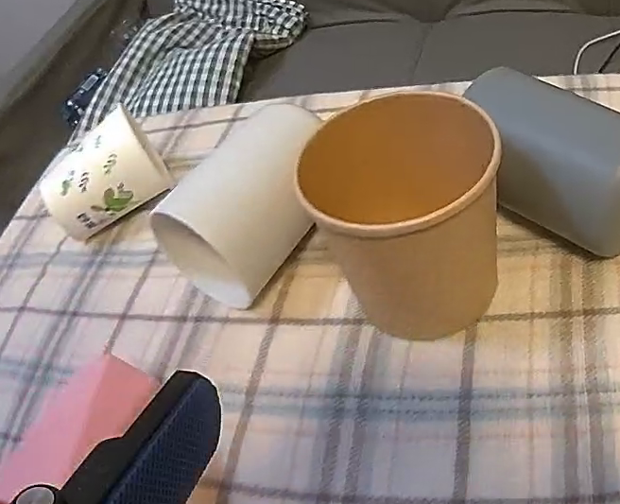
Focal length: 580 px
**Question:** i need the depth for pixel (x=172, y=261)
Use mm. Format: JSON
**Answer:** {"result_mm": 330}

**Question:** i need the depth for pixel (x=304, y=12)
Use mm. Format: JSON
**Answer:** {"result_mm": 965}

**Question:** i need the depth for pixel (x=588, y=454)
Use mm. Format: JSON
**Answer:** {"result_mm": 206}

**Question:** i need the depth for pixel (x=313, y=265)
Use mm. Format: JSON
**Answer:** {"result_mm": 325}

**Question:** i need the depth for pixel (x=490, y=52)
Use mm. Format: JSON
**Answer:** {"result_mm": 779}

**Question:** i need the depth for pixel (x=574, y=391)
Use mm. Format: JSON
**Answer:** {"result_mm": 227}

